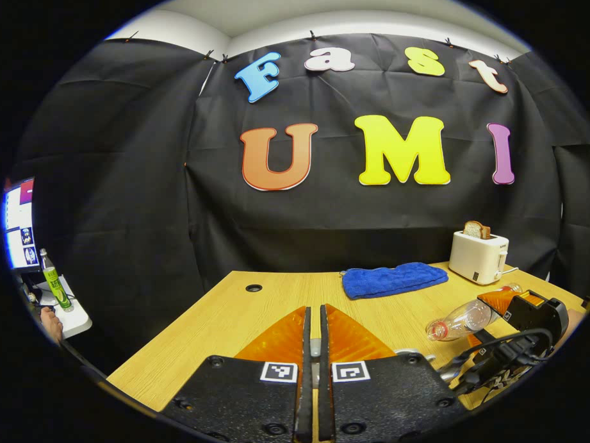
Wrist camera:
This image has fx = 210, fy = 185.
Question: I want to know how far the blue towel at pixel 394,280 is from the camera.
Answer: 53.8 centimetres

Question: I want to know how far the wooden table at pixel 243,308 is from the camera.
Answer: 48.4 centimetres

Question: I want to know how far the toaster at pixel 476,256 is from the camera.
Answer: 42.7 centimetres

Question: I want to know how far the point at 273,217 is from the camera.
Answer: 72.6 centimetres

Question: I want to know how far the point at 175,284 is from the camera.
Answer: 70.6 centimetres

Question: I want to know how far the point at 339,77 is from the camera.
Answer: 65.8 centimetres

